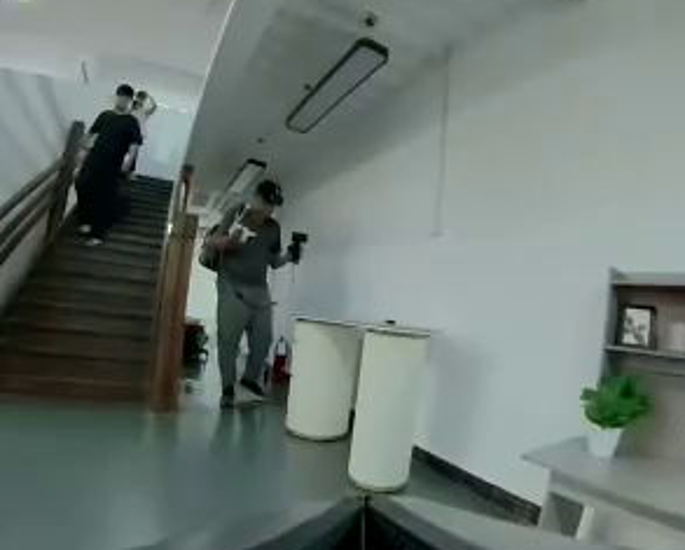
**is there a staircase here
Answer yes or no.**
yes

